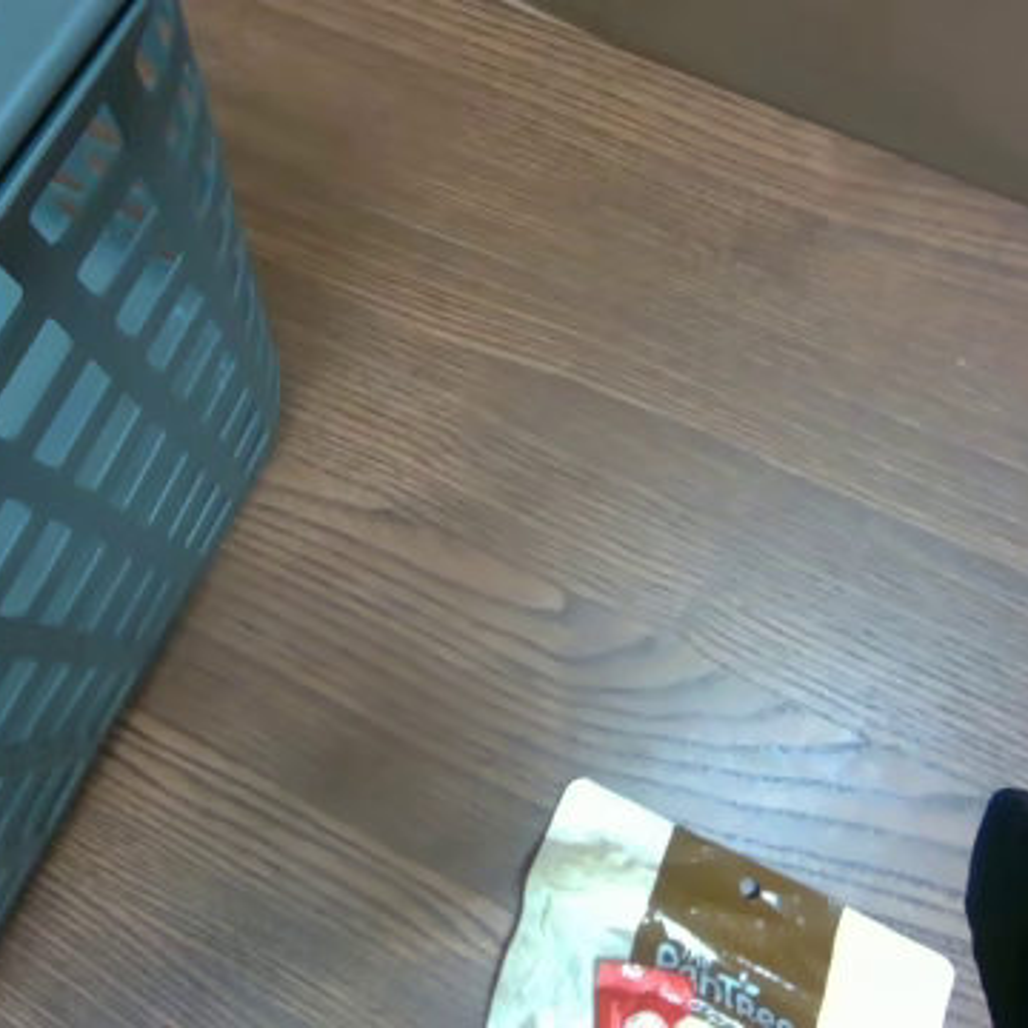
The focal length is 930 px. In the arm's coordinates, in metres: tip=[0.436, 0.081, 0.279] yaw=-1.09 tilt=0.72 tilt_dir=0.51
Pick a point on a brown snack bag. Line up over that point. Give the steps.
Brown snack bag: at (643, 898)
Where the gripper would land: (477, 788)
Offset right in the picture ≈ 0.062 m
Offset up in the picture ≈ -0.038 m
Picture right, in the arm's axes = (cos(yaw), sin(yaw)) = (cos(-1.09), sin(-1.09)) = (0.462, -0.887)
Picture up, in the arm's axes = (-sin(yaw), cos(yaw)) = (0.887, 0.462)
Move = offset right × picture right + offset up × picture up = 0.062 × (0.462, -0.887) + (-0.038) × (0.887, 0.462) = (-0.005, -0.073) m
Target = tip + move = (0.436, 0.081) + (-0.005, -0.073) = (0.431, 0.008) m
Distance to move = √((-0.005)² + (-0.073)²) = 0.073 m
Lined up before moving (within 0.02 m)? 0.073 ≥ 0.02, so no
